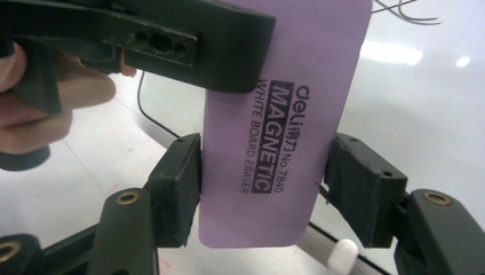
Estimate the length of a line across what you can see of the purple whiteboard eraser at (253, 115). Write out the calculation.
Real span ≈ 4.7 cm
Edges: (206, 104), (334, 134)
Apparent span = √((334 - 206)² + (134 - 104)²) = 131 px
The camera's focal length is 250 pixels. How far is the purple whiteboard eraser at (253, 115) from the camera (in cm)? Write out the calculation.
Distance from the camera = focal length × real span / apparent span = 250 × 4.7 / 131 = 9.0 cm
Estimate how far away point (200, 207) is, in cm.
9.6
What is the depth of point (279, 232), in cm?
10.2
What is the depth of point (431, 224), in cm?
5.6
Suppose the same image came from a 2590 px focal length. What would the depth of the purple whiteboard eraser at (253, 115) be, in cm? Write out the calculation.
Distance from the camera = focal length × real span / apparent span = 2590 × 4.7 / 131 = 92.9 cm
